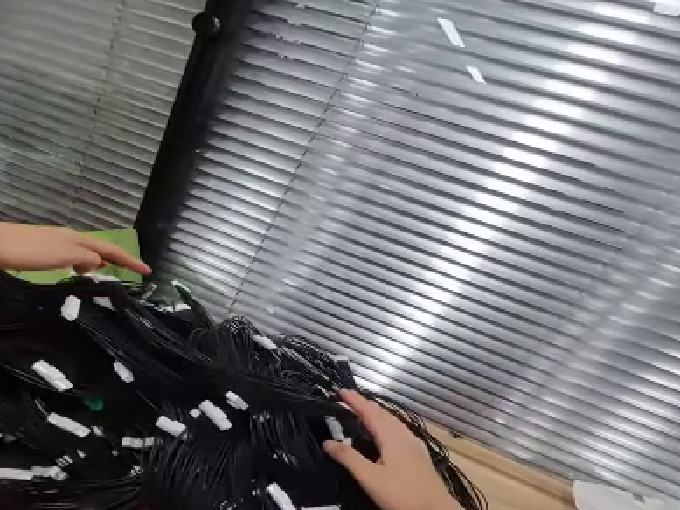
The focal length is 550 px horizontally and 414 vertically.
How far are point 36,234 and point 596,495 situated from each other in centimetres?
61.9

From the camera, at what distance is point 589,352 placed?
266.8cm

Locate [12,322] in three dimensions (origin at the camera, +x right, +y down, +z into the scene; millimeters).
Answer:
(-259, 71, 408)

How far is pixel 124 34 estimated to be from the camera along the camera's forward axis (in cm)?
74.4

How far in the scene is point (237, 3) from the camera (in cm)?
67.6

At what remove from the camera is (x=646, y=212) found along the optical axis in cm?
451.3

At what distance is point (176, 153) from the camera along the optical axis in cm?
72.3

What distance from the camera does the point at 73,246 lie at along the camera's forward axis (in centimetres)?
39.0

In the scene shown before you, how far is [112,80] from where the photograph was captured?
74.6cm

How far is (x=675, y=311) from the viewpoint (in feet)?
10.91

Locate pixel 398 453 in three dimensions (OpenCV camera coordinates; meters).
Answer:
(0.046, 0.208, 0.412)

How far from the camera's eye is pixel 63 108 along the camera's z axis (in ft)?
2.70

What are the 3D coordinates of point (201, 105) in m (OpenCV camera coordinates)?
(-0.174, -0.236, 0.709)

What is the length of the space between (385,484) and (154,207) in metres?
0.56
